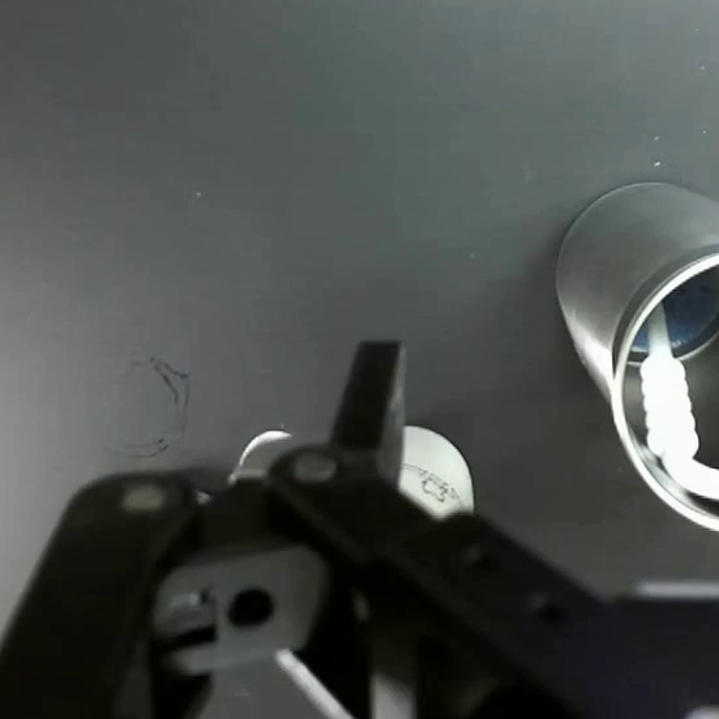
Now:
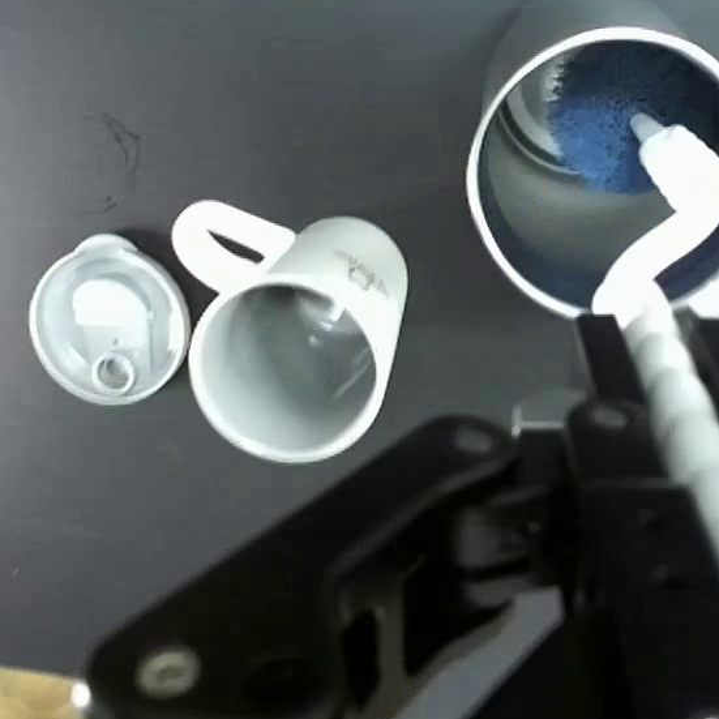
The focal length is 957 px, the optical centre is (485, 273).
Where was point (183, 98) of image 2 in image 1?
[233, 333]
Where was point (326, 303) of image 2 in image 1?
hidden
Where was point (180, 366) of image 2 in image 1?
hidden
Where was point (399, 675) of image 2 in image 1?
on the gripper
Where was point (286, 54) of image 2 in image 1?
[331, 278]
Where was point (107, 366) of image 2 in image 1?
hidden
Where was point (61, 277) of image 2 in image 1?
hidden
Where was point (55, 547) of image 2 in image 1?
out of view
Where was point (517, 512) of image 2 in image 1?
on the gripper
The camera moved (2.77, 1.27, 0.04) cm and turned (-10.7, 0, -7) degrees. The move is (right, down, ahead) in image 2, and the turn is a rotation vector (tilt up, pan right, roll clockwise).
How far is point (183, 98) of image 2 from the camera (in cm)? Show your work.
Match in image 1: (233, 333)
Lens distortion: small
With the camera's turn undone = (233, 333) rotated by (10.7, 0, 7) degrees = (236, 122)
Shift in x = 236 − 183 = 53 px
Pixels from centre = 236 − 485 = -249 px
Depth = (focal length × move right − pixels from centre × move ahead) ÷ shift = (957 × 2.77 − (-249) × 0.04) ÷ 53 = (2650.89 − (-9.96)) ÷ 53 = 2660.85 ÷ 53 = 50.2 cm
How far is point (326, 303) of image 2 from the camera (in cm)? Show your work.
Match in image 1: hidden, so can't triangulate
Estimated depth ≈ 51.4 cm
